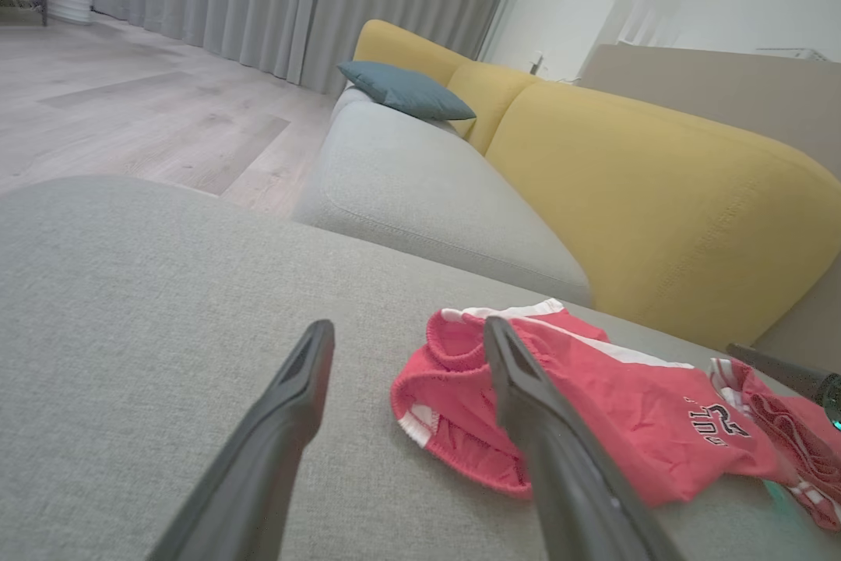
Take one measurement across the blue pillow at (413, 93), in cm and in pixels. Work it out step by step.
Actual size ≈ 65.4 cm
Edge pixels: (339, 64), (474, 117)
Apparent size = sqrt((474 - 339)^2 + (117 - 64)^2) = 145 px
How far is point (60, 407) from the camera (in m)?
0.168
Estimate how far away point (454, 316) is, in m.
0.259
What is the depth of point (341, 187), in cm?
62.3
